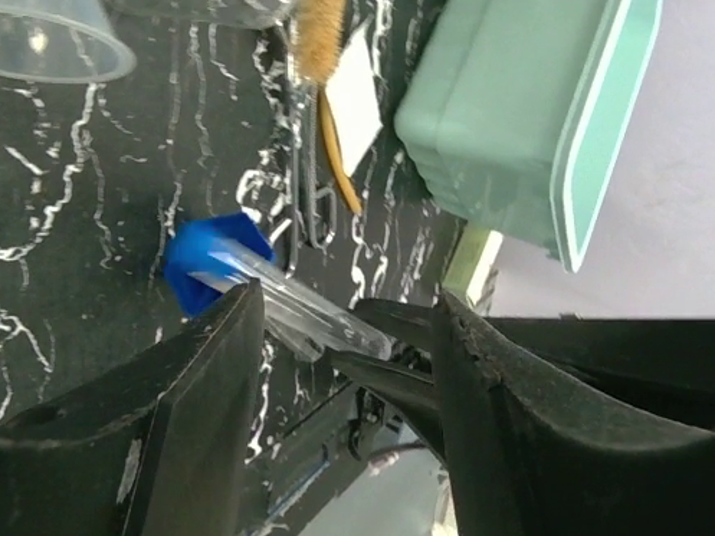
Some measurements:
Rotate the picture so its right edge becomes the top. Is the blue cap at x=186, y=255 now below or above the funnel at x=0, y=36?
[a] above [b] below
a
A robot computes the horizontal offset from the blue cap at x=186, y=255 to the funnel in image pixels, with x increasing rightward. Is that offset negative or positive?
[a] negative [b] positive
a
